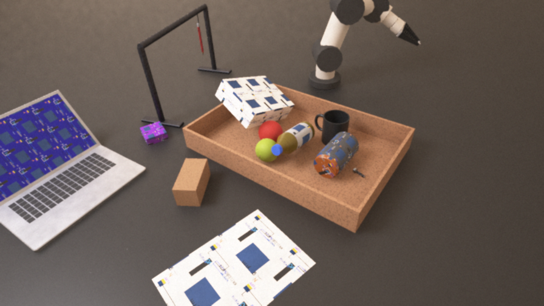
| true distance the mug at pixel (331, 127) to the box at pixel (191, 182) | 44.7 cm |
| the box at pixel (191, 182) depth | 84.8 cm |
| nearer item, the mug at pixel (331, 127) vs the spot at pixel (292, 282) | the spot at pixel (292, 282) |
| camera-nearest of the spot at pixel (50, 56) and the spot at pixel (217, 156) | the spot at pixel (217, 156) |
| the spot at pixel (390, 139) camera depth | 104.3 cm |
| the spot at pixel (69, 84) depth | 143.8 cm |
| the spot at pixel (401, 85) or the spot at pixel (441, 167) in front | the spot at pixel (441, 167) |
